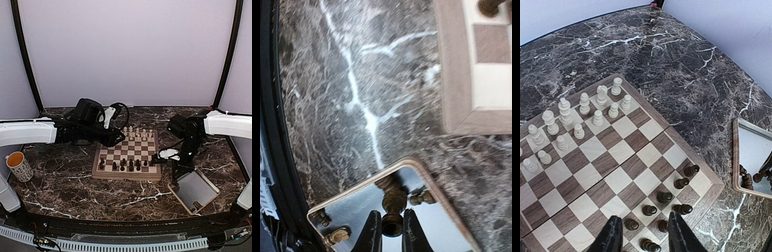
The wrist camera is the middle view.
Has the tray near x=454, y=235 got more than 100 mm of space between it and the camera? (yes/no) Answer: yes
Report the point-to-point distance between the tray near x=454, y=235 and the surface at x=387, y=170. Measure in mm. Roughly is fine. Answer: about 111 mm
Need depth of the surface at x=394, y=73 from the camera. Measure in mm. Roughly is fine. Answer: about 152 mm
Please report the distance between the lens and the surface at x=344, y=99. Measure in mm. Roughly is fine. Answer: about 169 mm
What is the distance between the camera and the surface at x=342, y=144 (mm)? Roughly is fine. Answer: about 180 mm
